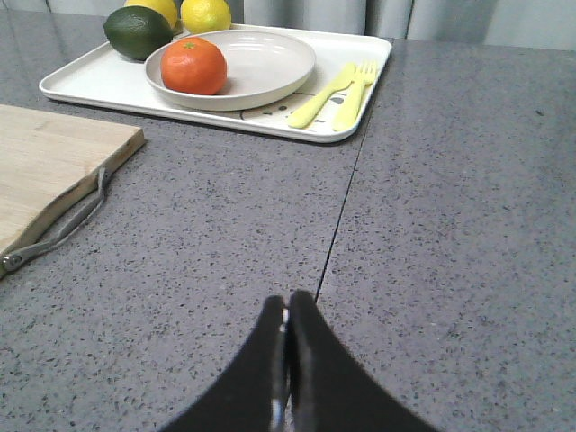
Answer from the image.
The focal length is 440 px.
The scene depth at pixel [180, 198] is thirty-seven centimetres.
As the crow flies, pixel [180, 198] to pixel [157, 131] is twelve centimetres.
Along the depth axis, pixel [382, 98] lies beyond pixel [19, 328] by twenty-three centimetres.
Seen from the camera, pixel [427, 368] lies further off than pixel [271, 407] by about eighteen centimetres.
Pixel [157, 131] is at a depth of forty-six centimetres.
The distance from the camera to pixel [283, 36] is fifty-eight centimetres.
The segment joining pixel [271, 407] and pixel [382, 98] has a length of forty-eight centimetres.
